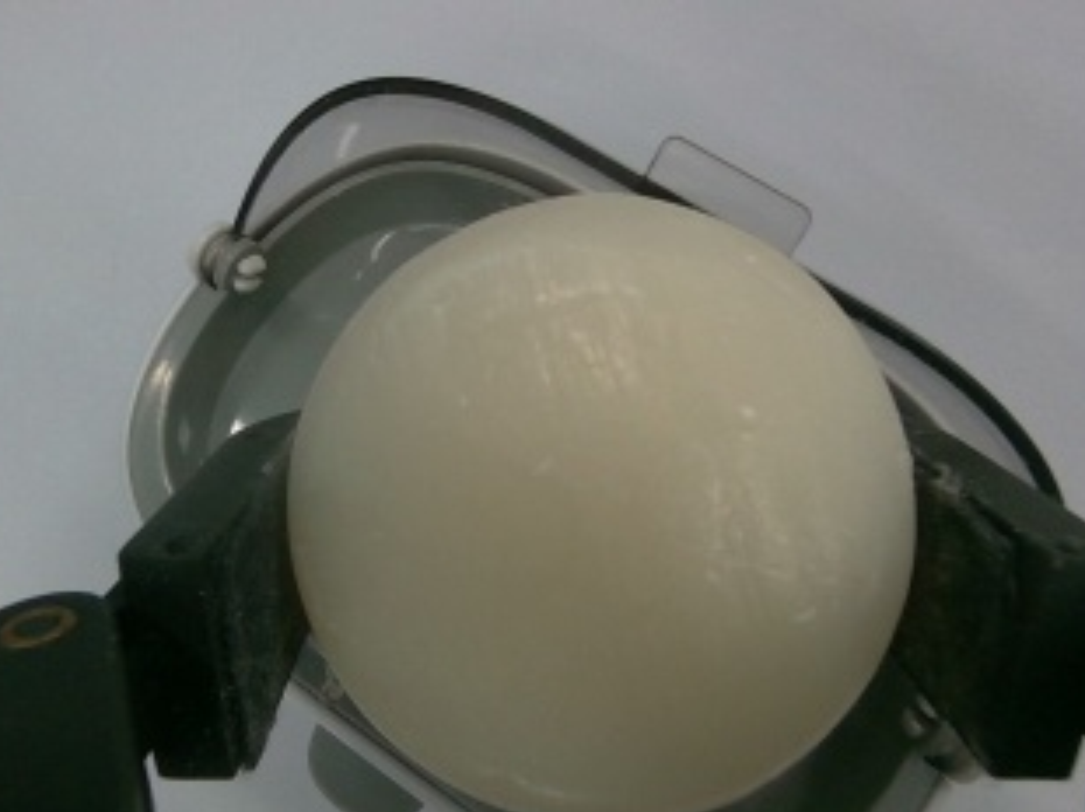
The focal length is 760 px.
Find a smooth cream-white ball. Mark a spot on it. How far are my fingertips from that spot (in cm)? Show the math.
Where the fingertips would meet: pixel (580, 463), depth ≈ 11.2 cm
Smooth cream-white ball: pixel (596, 509), depth ≈ 7.1 cm
Forward = object depth - fingertip depth = 7.1 - 11.2 = -4.1 cm
Right of the fingertips ≈ -0.2 cm
Down from the fingertips ≈ 0.2 cm
Straight-line distance = √(forward² + right² + down²) = √((-4.1)² + (-0.2)² + 0.2²) = 4.1 cm
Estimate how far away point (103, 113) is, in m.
0.179
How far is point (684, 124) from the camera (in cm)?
15.8
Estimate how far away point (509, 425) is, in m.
0.072
